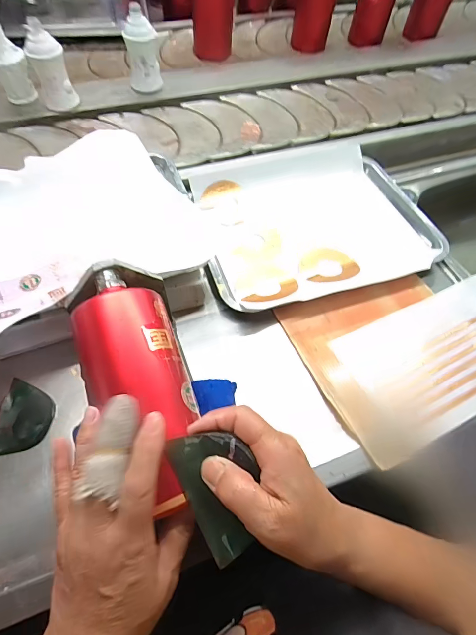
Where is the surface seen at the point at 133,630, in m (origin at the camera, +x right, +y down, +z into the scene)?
(-0.064, 0.190, 0.216)

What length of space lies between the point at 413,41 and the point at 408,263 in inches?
30.23

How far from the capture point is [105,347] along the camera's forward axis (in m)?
0.294

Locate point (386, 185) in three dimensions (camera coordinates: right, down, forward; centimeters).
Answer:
(25.1, -22.3, 59.9)

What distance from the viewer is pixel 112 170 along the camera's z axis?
1.739 feet

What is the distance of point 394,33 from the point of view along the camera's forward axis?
3.011 ft

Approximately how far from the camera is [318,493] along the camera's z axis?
22.7cm

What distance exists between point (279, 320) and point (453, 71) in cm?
81.7

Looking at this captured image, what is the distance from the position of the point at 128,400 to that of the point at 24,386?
21.5 centimetres

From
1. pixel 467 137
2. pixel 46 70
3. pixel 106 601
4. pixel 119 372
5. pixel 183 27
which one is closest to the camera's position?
pixel 106 601

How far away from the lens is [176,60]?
2.606 ft

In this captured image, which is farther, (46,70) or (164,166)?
(46,70)

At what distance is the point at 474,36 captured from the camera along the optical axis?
91.4 centimetres

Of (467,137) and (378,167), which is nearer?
(378,167)

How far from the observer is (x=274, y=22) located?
87.1 cm

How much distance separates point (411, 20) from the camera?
89.5 cm

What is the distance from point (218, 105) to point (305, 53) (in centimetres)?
33.8

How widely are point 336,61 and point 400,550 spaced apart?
940 millimetres

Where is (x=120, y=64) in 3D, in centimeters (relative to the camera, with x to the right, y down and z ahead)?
(-25.2, -54.4, 76.3)

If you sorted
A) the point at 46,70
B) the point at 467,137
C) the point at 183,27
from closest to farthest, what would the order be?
the point at 46,70 → the point at 467,137 → the point at 183,27

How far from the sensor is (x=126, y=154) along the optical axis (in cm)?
54.1

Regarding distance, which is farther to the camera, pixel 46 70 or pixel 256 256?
pixel 46 70

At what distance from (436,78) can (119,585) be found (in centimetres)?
105.1
